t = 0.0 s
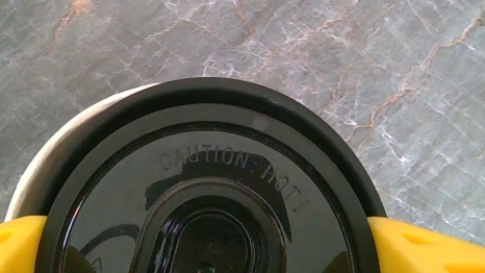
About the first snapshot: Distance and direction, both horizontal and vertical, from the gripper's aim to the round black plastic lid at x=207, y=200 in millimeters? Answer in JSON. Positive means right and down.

{"right_mm": 0, "down_mm": -13}

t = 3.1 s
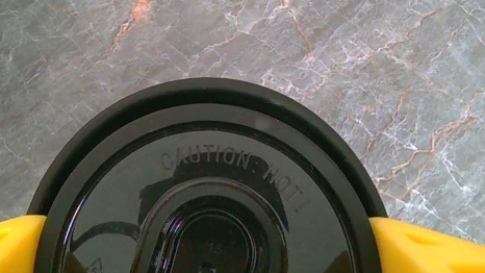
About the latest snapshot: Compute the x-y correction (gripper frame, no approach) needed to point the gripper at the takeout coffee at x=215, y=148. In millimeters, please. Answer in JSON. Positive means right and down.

{"right_mm": 2, "down_mm": -20}

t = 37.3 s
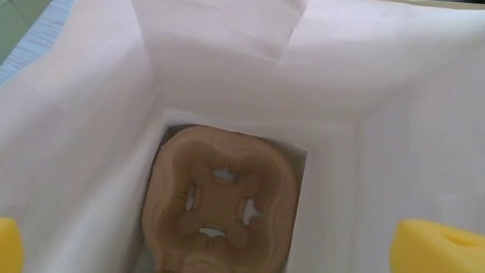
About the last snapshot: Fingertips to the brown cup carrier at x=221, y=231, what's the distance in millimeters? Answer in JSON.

{"value_mm": 235}

